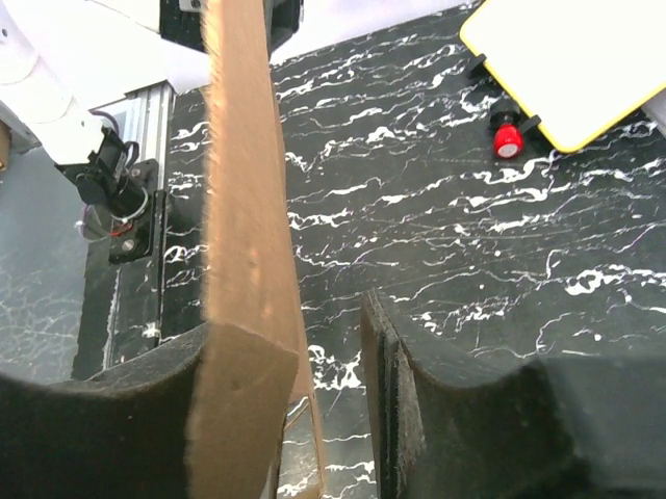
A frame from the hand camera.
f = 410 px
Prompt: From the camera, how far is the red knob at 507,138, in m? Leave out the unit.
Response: 0.533

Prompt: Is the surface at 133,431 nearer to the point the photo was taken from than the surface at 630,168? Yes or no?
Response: yes

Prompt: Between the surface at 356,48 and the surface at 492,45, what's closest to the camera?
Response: surface at 492,45

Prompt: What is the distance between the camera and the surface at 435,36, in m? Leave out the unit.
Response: 0.710

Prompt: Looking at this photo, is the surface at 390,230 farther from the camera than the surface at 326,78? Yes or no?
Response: no

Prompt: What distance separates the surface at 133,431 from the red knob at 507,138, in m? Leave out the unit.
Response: 0.570

